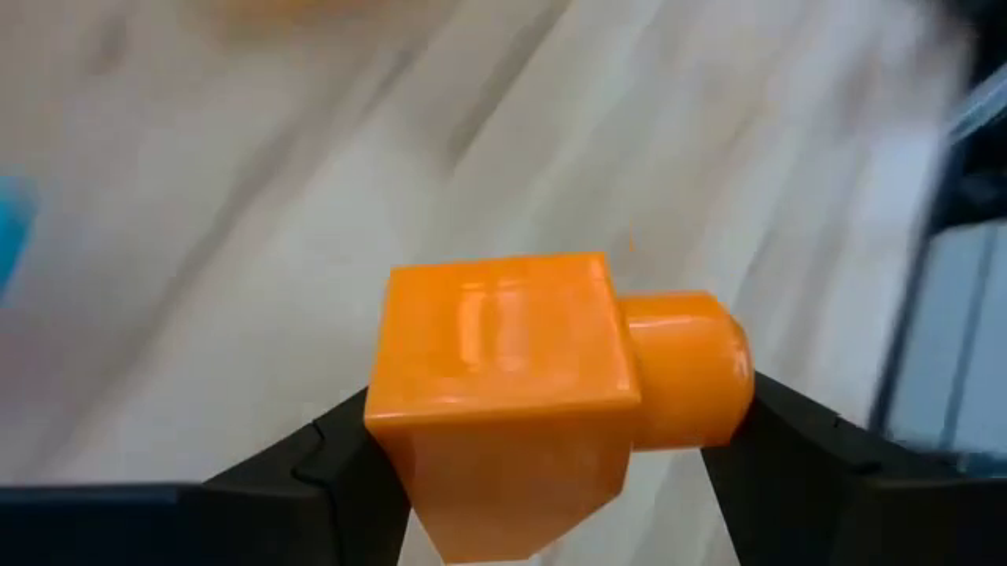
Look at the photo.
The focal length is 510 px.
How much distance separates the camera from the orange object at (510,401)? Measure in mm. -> 71 millimetres
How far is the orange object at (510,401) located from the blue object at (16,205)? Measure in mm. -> 192 millimetres
